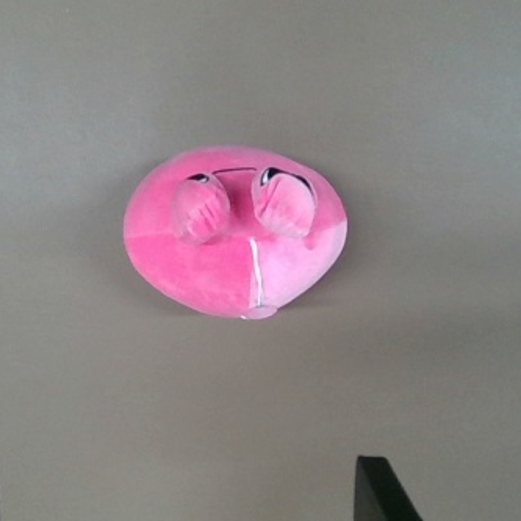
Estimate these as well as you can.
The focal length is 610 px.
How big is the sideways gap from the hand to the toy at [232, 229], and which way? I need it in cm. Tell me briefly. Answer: Close to 2.3 cm to the right.
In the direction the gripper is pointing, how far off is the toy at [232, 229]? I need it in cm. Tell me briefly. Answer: Approximately 30.1 cm.
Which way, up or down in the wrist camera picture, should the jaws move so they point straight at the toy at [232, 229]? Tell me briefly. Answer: The gripper should go up.
